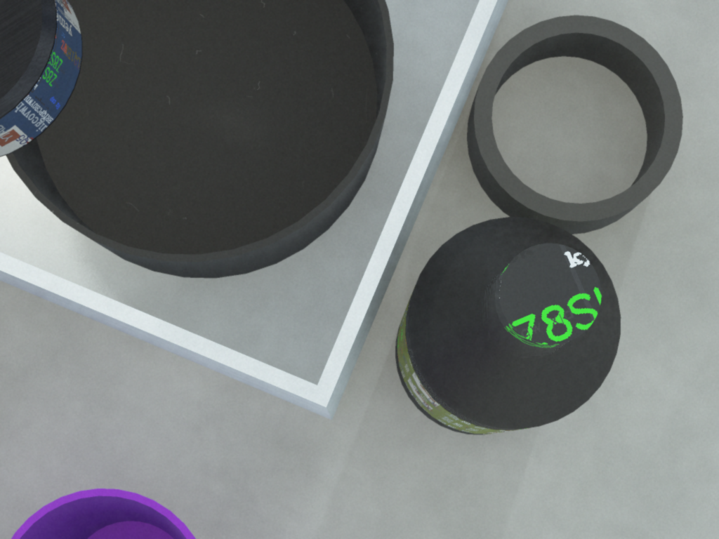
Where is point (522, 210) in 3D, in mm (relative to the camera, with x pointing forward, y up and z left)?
(807, 26, -72)

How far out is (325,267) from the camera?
32.83 inches

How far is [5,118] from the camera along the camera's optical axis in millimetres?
696

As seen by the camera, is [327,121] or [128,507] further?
[327,121]

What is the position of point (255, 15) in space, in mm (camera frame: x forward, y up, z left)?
(842, 118, 48)

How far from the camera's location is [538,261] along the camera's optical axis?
0.535 metres

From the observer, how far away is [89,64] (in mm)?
839

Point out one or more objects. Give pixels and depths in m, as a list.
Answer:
- bottle [508,328]: 0.544 m

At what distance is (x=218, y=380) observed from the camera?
831 millimetres

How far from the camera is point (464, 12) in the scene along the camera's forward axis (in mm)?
846

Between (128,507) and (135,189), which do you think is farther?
(135,189)

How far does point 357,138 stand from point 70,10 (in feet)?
0.541

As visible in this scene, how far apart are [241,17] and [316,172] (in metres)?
0.081

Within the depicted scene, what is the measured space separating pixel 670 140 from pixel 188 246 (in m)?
0.222

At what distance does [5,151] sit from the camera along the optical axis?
28.20 inches

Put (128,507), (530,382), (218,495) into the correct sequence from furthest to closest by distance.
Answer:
(218,495) > (128,507) > (530,382)

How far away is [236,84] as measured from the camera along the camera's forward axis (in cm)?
83.8
